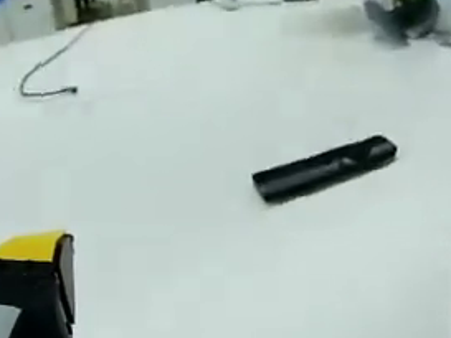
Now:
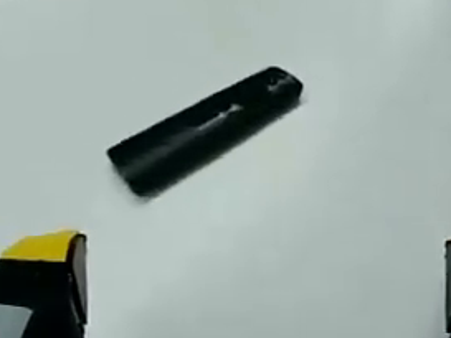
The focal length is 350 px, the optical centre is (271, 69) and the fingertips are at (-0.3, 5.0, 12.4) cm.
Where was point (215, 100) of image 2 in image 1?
[331, 154]
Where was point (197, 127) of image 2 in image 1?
[315, 169]
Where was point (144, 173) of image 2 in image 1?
[276, 192]
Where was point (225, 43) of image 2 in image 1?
[350, 117]
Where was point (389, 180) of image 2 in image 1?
[447, 219]
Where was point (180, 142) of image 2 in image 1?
[303, 177]
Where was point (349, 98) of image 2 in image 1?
[435, 161]
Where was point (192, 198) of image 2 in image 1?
[303, 212]
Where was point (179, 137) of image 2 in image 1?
[302, 174]
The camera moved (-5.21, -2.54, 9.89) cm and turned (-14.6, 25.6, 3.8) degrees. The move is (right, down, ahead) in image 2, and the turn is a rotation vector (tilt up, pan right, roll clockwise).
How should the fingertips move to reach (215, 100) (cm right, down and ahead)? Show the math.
Match in image 1: (331, 154)
Lens distortion: too large to triangulate
Depth by eye ≈ 23.9 cm
Right of the camera = (x − centre x) × depth / focal length = (215 − 271) × 23.9 / 350 = -3.8 cm
Down from the camera = (y − centre y) × depth / focal length = (100 − 69) × 23.9 / 350 = 2.1 cm
From the fingertips = (right, down, depth) − fingertips = (-3.8, 2.1, 23.9) − (-0.3, 5.0, 12.4) = (-3.5, -2.9, 11.5) cm
Between the fingers? no
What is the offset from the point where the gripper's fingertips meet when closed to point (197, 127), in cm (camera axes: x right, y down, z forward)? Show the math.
Match in image 1: (315, 169)
Lens distortion: small
Without the rotation = (315, 169) rotated by (14.6, -25.6, -3.8) degrees = (159, 80)
Parallax in y = 80 − 127 = -47 px
Pixels from centre = 80 − 69 = 11 px
Depth = (focal length × move down − pixels from centre × move ahead) / parallax = (350 × (-2.54) − 11 × 9.89) / (-47) = (-889 − 108.79) / (-47) = -997.79 / (-47) = 21.2 cm
Right of the camera = (x − centre x) × depth / focal length = (197 − 271) × 21.2 / 350 = -4.5 cm
Down from the camera = (y − centre y) × depth / focal length = (127 − 69) × 21.2 / 350 = 3.5 cm
From the fingertips = (right, down, depth) − fingertips = (-4.5, 3.5, 21.2) − (-0.3, 5.0, 12.4) = (-4.2, -1.5, 8.8) cm
Between the fingers? no
